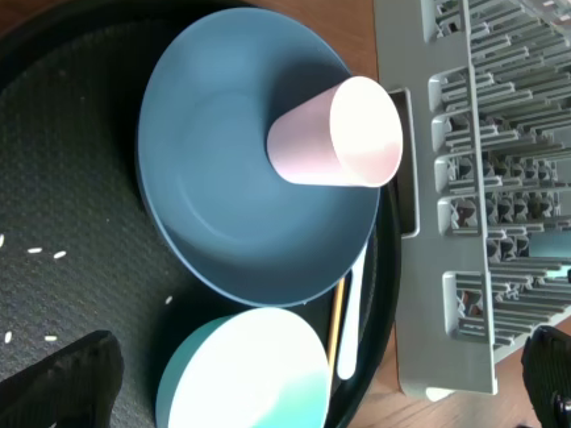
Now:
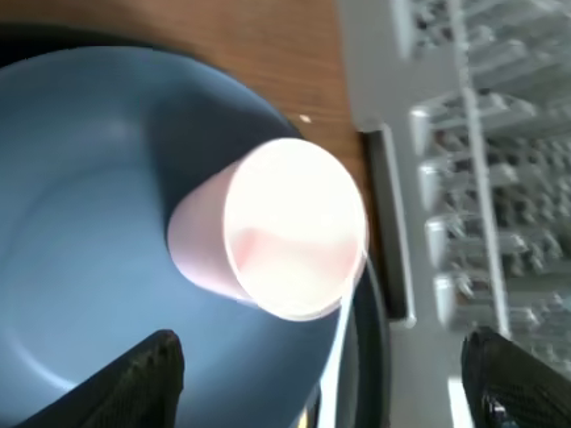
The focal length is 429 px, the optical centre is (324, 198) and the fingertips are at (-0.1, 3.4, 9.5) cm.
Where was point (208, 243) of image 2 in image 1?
[312, 137]
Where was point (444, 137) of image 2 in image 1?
[446, 105]
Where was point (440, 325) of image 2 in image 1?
[438, 233]
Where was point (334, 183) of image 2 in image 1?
[386, 111]
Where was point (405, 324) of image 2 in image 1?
[412, 236]
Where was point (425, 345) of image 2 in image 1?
[426, 249]
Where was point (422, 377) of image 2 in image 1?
[422, 275]
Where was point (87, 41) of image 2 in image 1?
[237, 3]
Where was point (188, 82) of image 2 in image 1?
[295, 38]
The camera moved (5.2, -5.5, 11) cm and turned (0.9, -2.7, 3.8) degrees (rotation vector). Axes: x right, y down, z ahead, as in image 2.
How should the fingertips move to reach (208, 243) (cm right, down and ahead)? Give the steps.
Same point in image 1: (312, 137)
Lens distortion: small
With the camera's turn undone = (312, 137) rotated by (-0.9, 2.7, -3.8) degrees = (328, 144)
Parallax in x = 328 − 208 = 120 px
Pixels from centre = 328 − 324 = 4 px
Depth = (focal length × move right − pixels from centre × move ahead) / parallax = (429 × 5.2 − 4 × 11) / 120 = (2230.8 − 44) / 120 = 2186.8 / 120 = 18.2 cm
Right of the camera = (x − centre x) × depth / focal length = (208 − 324) × 18.2 / 429 = -4.9 cm
Down from the camera = (y − centre y) × depth / focal length = (243 − 198) × 18.2 / 429 = 1.9 cm
Offset = (right, down, depth) − fingertips = (-4.9, 1.9, 18.2) − (-0.1, 3.4, 9.5) = (-4.8, -1.5, 8.7) cm
Would the fingertips close on that exact spot? no
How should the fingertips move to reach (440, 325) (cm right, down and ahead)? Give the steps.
Same point in image 1: (438, 233)
Lens distortion: small
With the camera's turn undone = (438, 233) rotated by (-0.9, 2.7, -3.8) degrees = (462, 232)
Parallax in y = 232 − 325 = -93 px
Pixels from centre = 232 − 198 = 34 px
Depth = (focal length × move down − pixels from centre × move ahead) / parallax = (429 × (-5.5) − 34 × 11) / (-93) = (-2359.5 − 374) / (-93) = -2733.5 / (-93) = 29.4 cm
Right of the camera = (x − centre x) × depth / focal length = (440 − 324) × 29.4 / 429 = 7.9 cm
Down from the camera = (y − centre y) × depth / focal length = (325 − 198) × 29.4 / 429 = 8.7 cm
Offset = (right, down, depth) − fingertips = (7.9, 8.7, 29.4) − (-0.1, 3.4, 9.5) = (8.0, 5.3, 19.9) cm
Would the fingertips close on that exact spot? no
